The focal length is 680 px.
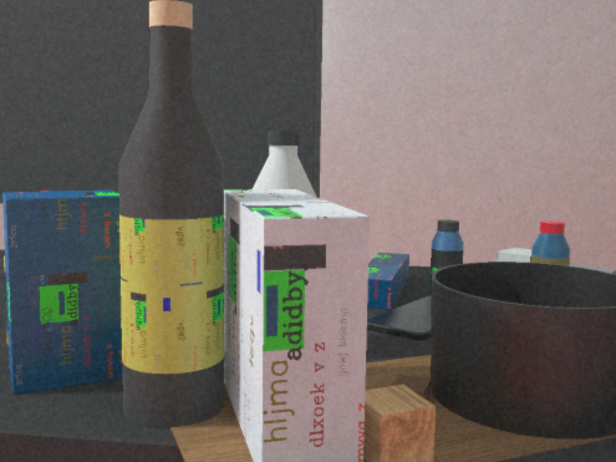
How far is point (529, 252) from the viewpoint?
37.04 inches

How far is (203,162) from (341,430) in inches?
7.99

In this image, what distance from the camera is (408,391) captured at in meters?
0.458

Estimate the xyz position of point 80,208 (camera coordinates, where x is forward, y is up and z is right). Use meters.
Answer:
(0.552, 0.018, -0.184)

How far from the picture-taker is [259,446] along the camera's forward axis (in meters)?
0.419

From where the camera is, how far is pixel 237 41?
841 mm

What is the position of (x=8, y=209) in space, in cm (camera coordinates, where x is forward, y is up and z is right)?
(52.8, 1.6, -23.1)

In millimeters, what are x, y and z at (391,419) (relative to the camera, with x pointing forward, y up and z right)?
(424, -117, 52)

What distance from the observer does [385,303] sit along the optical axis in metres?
0.825

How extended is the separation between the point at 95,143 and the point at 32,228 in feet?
1.178

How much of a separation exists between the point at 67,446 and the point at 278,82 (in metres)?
0.511

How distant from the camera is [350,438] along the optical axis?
0.425 metres

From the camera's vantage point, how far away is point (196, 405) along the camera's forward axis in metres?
0.496

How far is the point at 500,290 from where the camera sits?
63.0cm

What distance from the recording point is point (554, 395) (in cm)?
47.4
